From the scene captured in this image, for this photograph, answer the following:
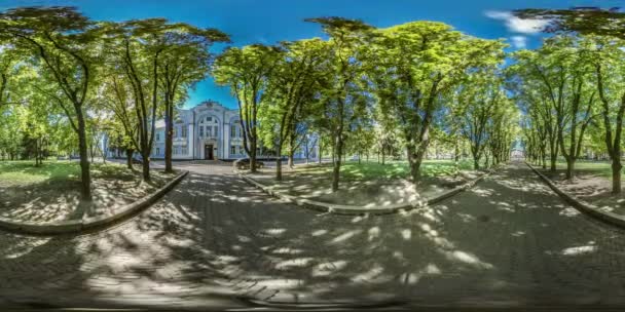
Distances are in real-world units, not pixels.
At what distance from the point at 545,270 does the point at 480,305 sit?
1687 mm

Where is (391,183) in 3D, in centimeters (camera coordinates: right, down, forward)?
(240, 83, 976)

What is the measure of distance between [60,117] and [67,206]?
2.28 m

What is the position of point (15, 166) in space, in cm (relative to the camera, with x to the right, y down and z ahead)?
(-683, 25, 738)

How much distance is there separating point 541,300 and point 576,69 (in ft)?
31.1

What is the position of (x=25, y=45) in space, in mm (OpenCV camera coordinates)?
(-4934, -1898, 5500)

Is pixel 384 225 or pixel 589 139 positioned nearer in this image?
pixel 384 225

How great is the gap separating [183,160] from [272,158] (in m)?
12.6

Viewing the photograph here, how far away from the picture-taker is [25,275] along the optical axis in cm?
359

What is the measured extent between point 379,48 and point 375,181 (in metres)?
4.23

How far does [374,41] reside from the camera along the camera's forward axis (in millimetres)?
7320

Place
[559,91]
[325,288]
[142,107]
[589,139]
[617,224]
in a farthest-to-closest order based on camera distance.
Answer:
[589,139]
[559,91]
[142,107]
[617,224]
[325,288]

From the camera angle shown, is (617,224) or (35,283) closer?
(35,283)

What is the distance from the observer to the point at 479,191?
40.8ft

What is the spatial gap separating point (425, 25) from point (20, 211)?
761 cm

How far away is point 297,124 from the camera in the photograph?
49.6ft

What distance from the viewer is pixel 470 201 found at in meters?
9.78

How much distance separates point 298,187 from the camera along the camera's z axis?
11.1 m

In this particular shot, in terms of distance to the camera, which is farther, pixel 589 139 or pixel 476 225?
pixel 589 139

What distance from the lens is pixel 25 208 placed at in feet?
18.0

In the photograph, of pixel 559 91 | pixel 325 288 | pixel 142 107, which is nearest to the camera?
pixel 325 288

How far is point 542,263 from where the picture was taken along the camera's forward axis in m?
3.98

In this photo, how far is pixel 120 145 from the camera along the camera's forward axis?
8289 mm
